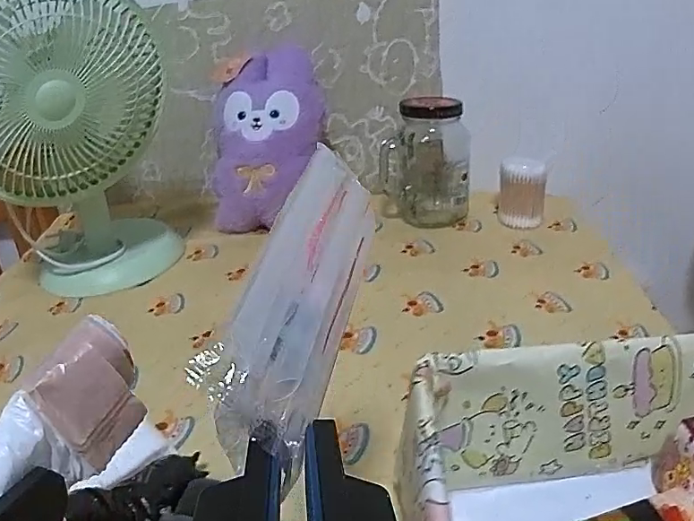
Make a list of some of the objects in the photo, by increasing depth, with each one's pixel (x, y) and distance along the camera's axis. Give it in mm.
1. pink tissue pack: [82, 391], 148 mm
2. cotton swab container: [521, 200], 581 mm
3. glass mason jar: [424, 167], 581 mm
4. purple plush toy: [269, 116], 599 mm

